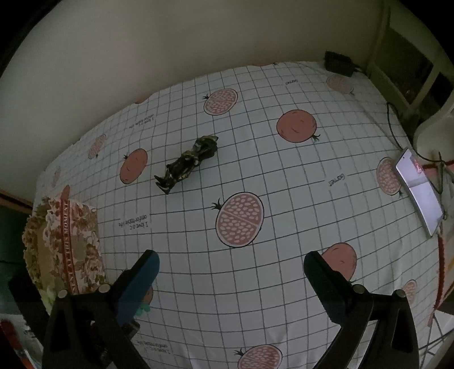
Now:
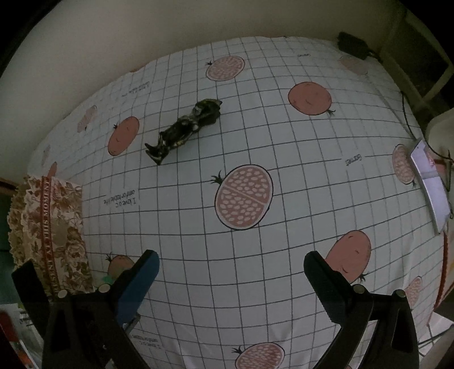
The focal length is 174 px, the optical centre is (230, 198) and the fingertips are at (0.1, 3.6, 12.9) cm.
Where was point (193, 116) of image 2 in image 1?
[194, 152]
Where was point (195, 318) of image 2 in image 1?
[201, 324]
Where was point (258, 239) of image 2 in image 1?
[253, 254]
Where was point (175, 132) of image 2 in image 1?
[179, 166]
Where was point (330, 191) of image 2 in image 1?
[314, 210]
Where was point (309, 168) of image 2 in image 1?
[295, 191]
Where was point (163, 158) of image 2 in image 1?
[170, 188]
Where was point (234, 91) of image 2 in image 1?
[228, 125]
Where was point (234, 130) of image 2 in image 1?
[229, 162]
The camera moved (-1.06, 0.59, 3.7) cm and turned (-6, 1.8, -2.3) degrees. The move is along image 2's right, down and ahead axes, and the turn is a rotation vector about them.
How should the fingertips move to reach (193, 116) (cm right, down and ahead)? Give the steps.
Same point in image 1: (194, 152)
Lens distortion: too large to triangulate
Estimated depth ≈ 18.2 cm
Right of the camera ≈ -4.2 cm
Down from the camera ≈ -9.5 cm
From the fingertips = (right, down, depth) - fingertips = (-4.2, -9.5, 18.2) - (0.1, 3.6, 12.9) = (-4.3, -13.1, 5.3) cm
Between the fingers? no
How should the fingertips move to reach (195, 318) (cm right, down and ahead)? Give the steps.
Same point in image 1: (201, 324)
Lens distortion: too large to triangulate
Estimated depth ≈ 16.9 cm
Right of the camera ≈ -4.2 cm
Down from the camera ≈ 14.4 cm
From the fingertips = (right, down, depth) - fingertips = (-4.2, 14.4, 16.9) - (0.1, 3.6, 12.9) = (-4.3, 10.8, 4.0) cm
Between the fingers? no
